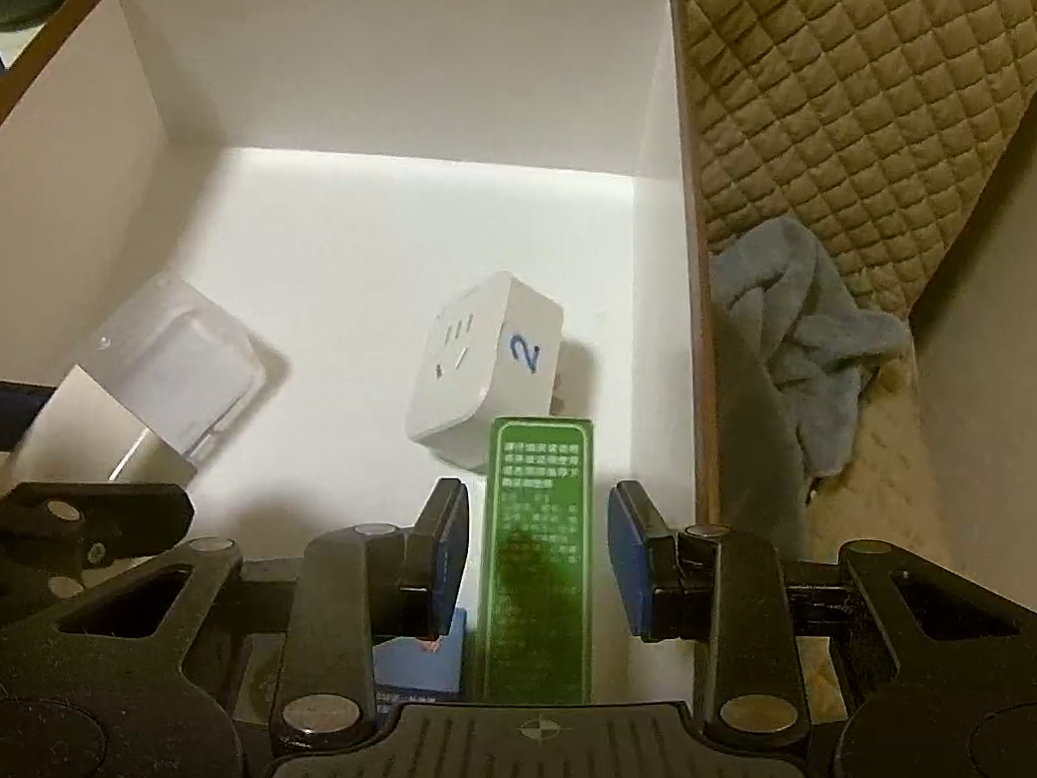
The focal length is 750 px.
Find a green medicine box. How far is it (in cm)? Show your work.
Position in the image: (539, 558)
Opposite edges: (484, 560), (590, 561)
Size in the image = √((590 - 484)² + (561 - 560)²) = 106 px
Actual size ≈ 2.8 cm
Distance = focal length × actual size / size in the image = 750 × 2.8 / 106 = 19.8 cm
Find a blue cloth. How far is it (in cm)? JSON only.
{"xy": [811, 339], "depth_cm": 55.7}
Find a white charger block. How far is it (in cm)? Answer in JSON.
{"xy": [83, 438], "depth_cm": 15.6}
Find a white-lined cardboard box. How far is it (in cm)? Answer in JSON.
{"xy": [392, 59], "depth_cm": 30.0}
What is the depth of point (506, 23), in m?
0.282
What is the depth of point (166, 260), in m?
0.310
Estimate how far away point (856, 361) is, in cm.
57.8
